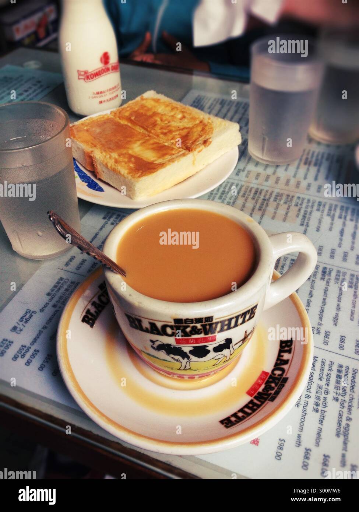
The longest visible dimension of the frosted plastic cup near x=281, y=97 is 4.2 in.
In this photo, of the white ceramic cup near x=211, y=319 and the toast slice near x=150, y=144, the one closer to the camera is the white ceramic cup.
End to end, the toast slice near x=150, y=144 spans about 5.7 in.
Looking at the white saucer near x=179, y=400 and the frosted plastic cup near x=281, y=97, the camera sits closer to the white saucer.
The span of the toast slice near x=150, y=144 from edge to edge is 3.5 in.
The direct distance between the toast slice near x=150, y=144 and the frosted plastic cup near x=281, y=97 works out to 4.6 in.
